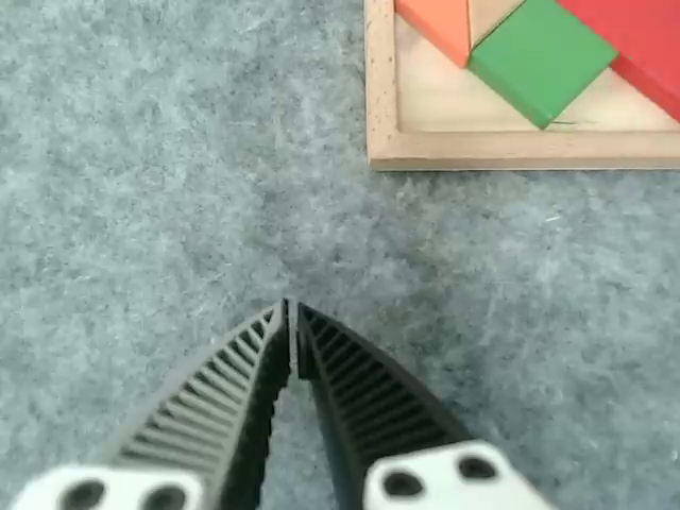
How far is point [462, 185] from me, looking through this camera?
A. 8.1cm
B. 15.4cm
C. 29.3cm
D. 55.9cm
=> B
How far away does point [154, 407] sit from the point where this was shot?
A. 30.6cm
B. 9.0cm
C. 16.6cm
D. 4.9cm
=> B
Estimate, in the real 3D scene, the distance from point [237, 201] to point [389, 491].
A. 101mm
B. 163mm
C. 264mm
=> A
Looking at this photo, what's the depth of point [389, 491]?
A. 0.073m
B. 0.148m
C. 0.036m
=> A
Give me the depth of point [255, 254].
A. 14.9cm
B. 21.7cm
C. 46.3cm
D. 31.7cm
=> A
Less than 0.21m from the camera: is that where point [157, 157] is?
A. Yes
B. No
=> A
